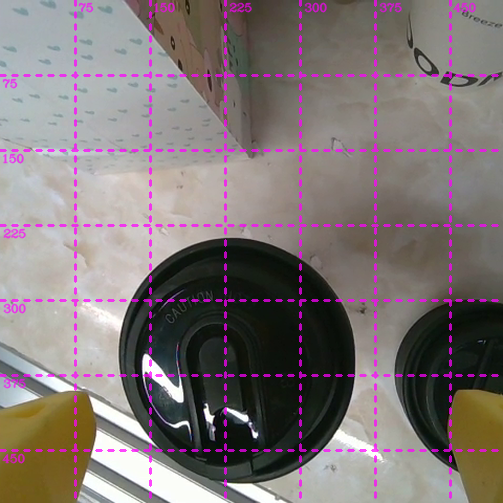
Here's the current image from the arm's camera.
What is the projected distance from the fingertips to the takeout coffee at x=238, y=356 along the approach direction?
3.8 cm
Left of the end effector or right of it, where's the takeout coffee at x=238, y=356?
left
